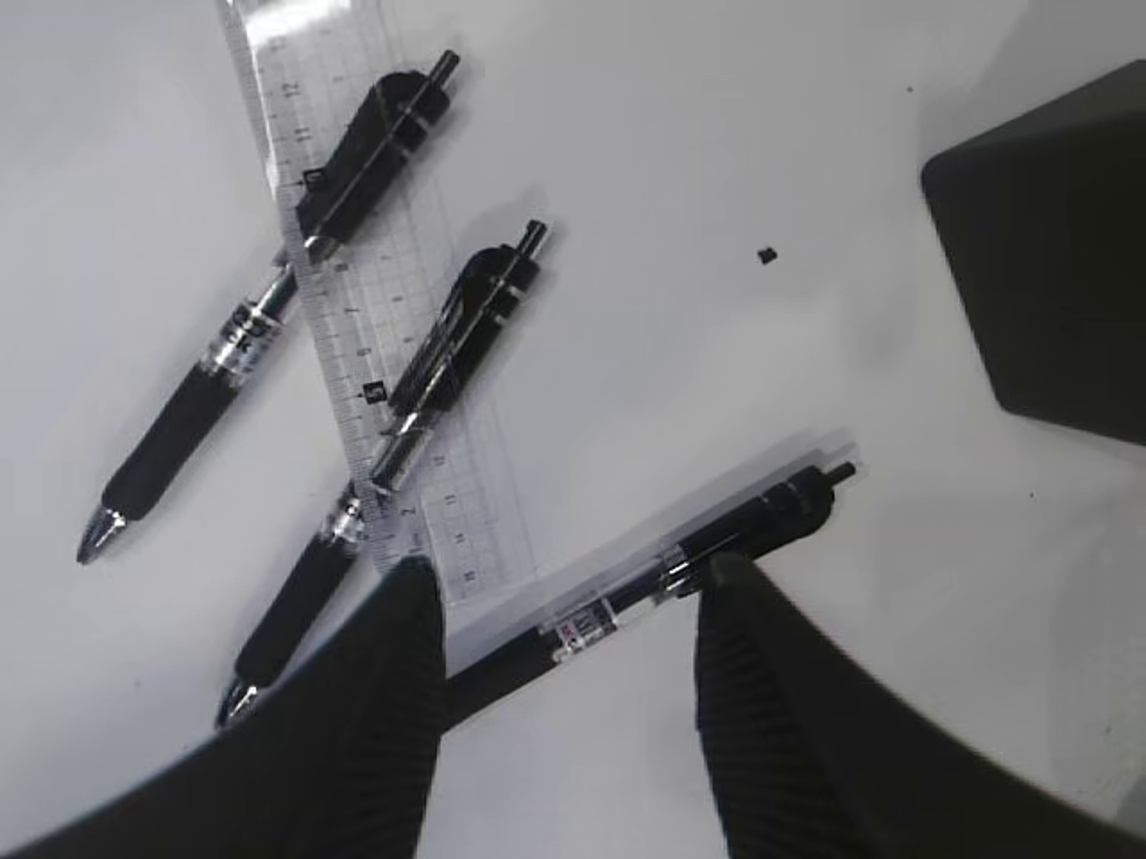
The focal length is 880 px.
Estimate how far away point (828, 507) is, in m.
0.233
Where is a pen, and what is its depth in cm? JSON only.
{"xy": [407, 102], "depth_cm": 20.5}
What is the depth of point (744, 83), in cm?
22.3
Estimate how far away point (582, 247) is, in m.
0.223
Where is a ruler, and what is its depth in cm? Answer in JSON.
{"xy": [312, 58], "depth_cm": 20.8}
